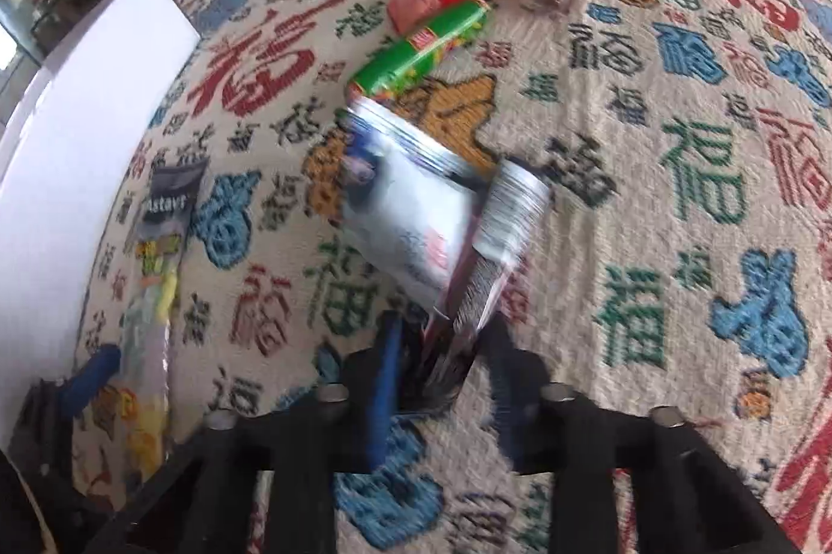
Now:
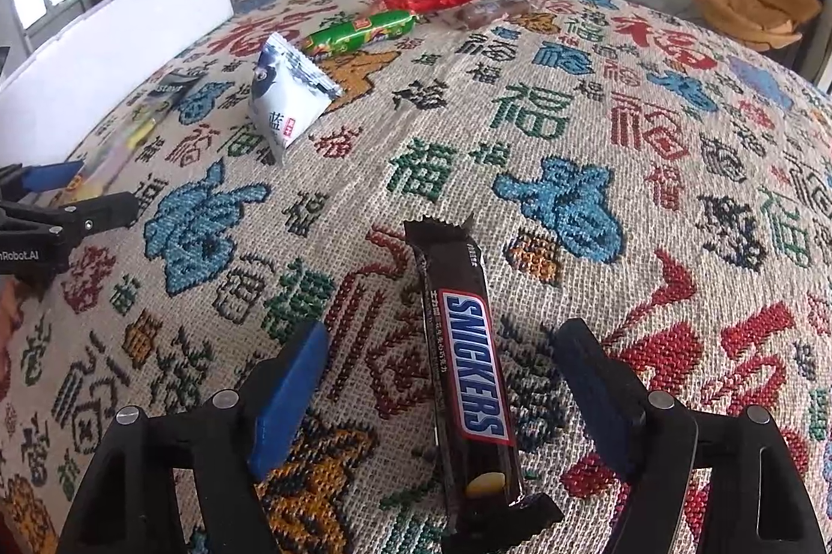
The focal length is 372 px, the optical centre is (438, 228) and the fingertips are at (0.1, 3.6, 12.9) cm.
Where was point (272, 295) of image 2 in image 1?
[521, 529]
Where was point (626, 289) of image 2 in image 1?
[808, 394]
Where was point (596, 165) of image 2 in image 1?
[782, 249]
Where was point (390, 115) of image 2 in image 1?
[553, 224]
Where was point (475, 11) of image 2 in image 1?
out of view
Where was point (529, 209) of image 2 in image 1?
[744, 343]
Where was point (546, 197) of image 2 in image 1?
[755, 319]
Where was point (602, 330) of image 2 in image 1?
[794, 442]
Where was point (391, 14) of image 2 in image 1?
[451, 10]
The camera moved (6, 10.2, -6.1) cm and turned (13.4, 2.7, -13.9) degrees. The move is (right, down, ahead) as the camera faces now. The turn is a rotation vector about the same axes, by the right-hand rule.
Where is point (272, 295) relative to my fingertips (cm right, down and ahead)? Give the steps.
Match in image 1: (521, 529)
Lens distortion: too large to triangulate
Estimated depth ≈ 12.9 cm
Right of the camera ≈ -6.2 cm
Down from the camera ≈ 2.6 cm
Offset = (right, down, depth) - fingertips = (-6.2, 2.6, 12.9) - (0.1, 3.6, 12.9) = (-6.3, -1.0, 0.0) cm
Is that point where the fingertips would close? no
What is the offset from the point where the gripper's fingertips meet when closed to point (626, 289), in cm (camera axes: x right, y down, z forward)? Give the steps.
Match in image 1: (808, 394)
Lens distortion: too large to triangulate
Estimated depth ≈ 12.8 cm
Right of the camera ≈ 7.2 cm
Down from the camera ≈ 2.3 cm
Offset = (right, down, depth) - fingertips = (7.2, 2.3, 12.8) - (0.1, 3.6, 12.9) = (7.1, -1.3, -0.1) cm
Is that point where the fingertips would close? no
